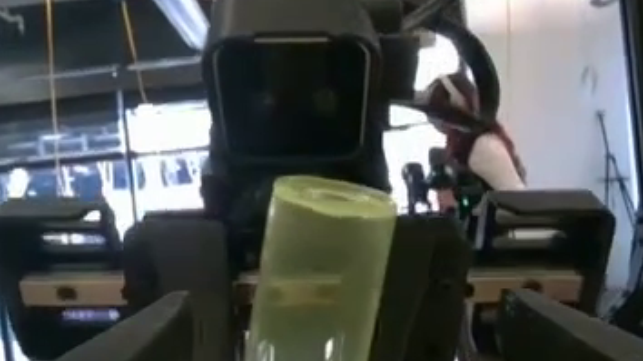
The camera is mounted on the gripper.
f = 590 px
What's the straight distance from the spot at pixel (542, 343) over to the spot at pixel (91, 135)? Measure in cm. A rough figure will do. 457 cm
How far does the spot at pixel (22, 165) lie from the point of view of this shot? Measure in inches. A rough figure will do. 167 in
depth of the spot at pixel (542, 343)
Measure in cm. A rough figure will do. 9 cm
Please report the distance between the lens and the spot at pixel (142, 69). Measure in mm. 4374 mm
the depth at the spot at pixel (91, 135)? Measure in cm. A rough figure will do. 430 cm
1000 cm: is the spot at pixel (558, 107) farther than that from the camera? No
